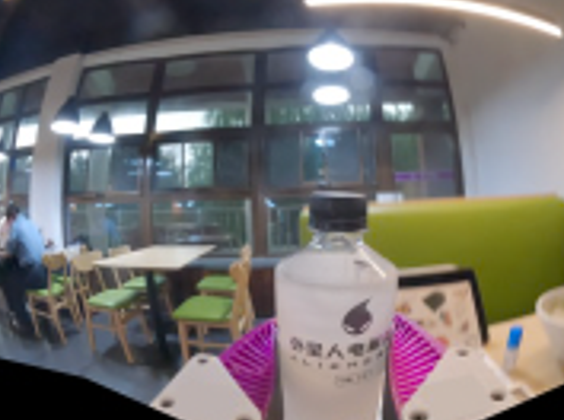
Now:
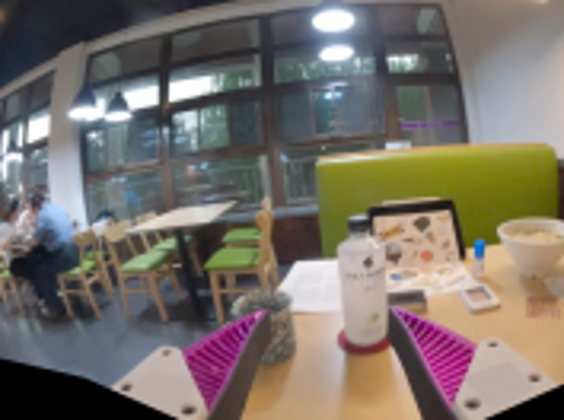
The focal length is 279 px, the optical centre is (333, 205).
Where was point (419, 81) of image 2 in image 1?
[414, 129]
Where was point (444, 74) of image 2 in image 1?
[440, 123]
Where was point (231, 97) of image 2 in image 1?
[218, 134]
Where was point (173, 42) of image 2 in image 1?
[167, 69]
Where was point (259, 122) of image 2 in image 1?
[245, 164]
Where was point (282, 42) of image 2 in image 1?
[275, 81]
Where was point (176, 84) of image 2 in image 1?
[165, 114]
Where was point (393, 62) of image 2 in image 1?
[387, 110]
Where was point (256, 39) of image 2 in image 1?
[250, 76]
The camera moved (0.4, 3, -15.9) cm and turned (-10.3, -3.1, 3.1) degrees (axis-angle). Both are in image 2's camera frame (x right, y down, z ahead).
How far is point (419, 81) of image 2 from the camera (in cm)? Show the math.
In image 1: (414, 129)
Lens distortion: too large to triangulate
Depth by eye ≈ 241.7 cm
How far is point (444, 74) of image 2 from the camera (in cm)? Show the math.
In image 1: (440, 123)
Lens distortion: too large to triangulate
Depth by eye ≈ 237.9 cm
